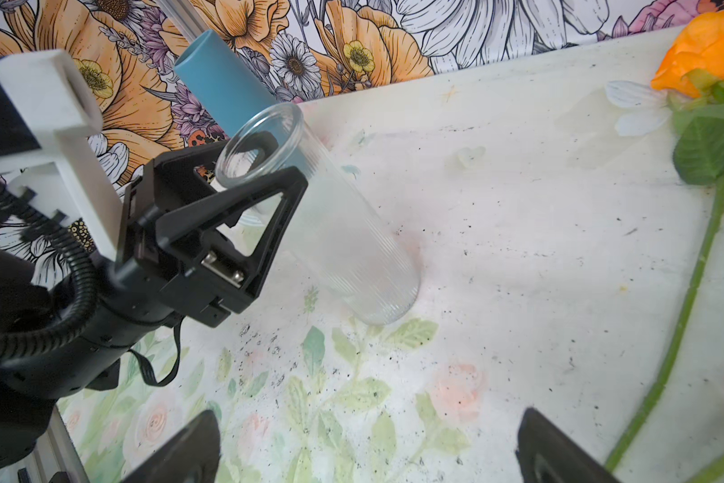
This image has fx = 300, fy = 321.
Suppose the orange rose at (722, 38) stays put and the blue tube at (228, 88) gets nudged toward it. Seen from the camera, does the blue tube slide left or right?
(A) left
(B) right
B
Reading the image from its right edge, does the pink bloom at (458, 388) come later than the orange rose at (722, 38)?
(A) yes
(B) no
A
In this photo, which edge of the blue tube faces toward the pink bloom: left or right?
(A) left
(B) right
B
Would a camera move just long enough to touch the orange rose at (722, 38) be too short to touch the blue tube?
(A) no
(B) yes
B
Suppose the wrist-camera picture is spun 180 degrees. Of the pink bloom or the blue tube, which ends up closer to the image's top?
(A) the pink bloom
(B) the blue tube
A
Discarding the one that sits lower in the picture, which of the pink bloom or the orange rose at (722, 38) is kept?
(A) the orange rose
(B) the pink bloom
A
